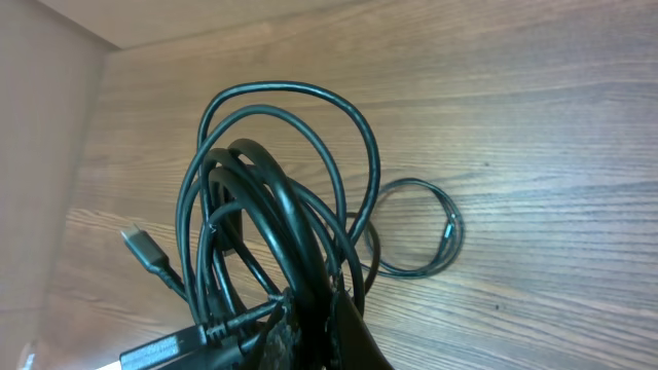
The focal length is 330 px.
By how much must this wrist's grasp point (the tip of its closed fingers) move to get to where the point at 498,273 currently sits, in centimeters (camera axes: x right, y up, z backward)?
(18.3, -6.1, -25.7)

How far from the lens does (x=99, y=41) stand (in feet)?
2.568

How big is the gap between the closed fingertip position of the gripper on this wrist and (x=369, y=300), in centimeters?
33.6

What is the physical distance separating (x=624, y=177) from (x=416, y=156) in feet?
0.662

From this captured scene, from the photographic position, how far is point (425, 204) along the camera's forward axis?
39.9cm

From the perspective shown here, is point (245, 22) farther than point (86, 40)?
No

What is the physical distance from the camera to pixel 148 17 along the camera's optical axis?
0.642 m

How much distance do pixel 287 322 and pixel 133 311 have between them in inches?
25.81

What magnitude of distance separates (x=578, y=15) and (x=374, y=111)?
0.804 ft

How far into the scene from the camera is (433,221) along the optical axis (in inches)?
15.42

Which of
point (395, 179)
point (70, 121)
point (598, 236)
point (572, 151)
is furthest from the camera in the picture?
point (70, 121)

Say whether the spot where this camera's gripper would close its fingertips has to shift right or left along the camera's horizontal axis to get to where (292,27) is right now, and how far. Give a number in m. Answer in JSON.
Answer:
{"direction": "left", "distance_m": 0.055}

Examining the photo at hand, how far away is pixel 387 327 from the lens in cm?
39.3

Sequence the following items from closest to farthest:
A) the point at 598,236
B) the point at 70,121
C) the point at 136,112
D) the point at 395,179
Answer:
the point at 598,236 → the point at 395,179 → the point at 136,112 → the point at 70,121

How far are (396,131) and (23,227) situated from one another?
2.594 feet

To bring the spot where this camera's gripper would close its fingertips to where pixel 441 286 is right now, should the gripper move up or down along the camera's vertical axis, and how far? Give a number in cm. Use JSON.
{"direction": "down", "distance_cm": 8.1}

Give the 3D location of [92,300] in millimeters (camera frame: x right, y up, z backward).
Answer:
(-463, -232, -653)

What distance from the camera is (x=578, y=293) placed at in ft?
1.045

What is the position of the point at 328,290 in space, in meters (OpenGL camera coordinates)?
(0.001, -0.029, -0.091)

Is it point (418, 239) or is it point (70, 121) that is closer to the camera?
point (418, 239)

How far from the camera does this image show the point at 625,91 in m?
0.331

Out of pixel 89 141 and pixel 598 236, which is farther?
pixel 89 141

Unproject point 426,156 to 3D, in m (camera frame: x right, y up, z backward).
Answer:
(0.123, 0.033, -0.410)

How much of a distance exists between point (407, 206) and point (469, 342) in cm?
16.1

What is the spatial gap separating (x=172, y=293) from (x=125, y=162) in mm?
303

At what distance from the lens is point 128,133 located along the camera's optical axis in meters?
0.703

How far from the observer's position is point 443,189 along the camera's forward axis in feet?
1.289
